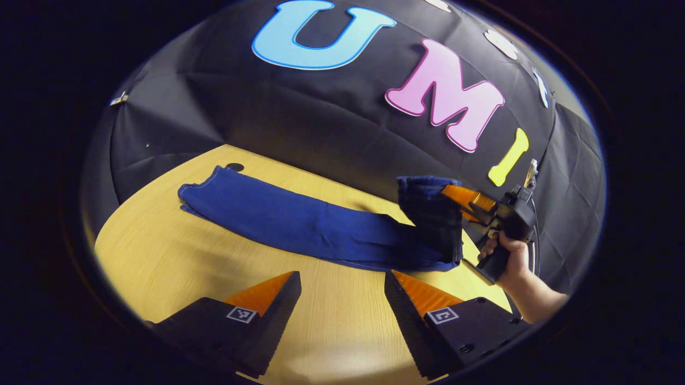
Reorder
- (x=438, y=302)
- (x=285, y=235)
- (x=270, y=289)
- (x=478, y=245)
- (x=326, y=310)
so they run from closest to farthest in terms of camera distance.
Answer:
(x=438, y=302), (x=270, y=289), (x=326, y=310), (x=285, y=235), (x=478, y=245)

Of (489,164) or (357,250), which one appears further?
(489,164)

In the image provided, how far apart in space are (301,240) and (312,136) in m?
0.320

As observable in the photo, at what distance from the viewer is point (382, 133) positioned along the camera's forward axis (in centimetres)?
45.0

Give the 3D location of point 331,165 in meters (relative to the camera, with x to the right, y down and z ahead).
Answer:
(-0.034, -0.096, 0.552)

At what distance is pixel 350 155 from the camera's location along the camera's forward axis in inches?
20.15

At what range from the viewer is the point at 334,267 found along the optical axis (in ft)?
1.036

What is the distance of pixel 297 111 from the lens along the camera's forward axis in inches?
16.09

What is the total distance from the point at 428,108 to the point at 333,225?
17.03 inches

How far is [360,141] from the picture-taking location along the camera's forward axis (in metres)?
0.473

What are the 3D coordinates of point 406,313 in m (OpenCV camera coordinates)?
(0.040, 0.086, 0.079)

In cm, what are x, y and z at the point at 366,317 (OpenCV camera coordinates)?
(4.1, 24.6, 22.9)

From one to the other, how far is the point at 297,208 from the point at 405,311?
1.169 feet

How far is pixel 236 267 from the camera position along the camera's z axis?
217 mm

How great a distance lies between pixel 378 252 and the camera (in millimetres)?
392

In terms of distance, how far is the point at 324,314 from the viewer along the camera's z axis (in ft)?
0.699

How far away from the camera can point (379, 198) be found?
25.60 inches

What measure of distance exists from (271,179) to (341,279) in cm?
34.7

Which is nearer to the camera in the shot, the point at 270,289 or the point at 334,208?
the point at 270,289

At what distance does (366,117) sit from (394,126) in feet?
0.268

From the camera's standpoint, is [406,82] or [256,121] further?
[256,121]

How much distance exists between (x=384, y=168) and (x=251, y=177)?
0.393m

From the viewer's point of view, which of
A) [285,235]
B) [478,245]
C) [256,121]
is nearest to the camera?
[285,235]
